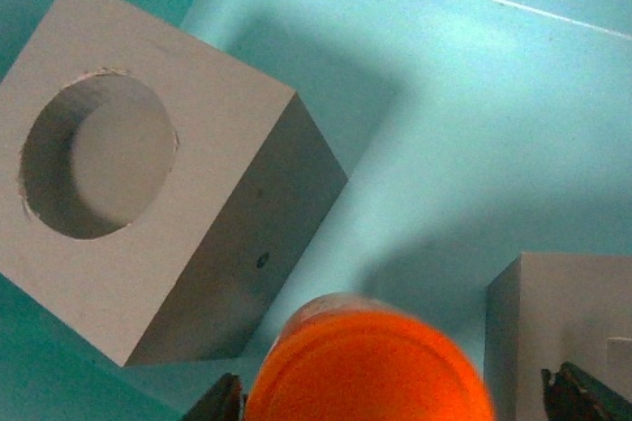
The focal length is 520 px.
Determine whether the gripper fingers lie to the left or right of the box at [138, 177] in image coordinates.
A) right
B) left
A
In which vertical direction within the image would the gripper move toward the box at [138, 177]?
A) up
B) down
A
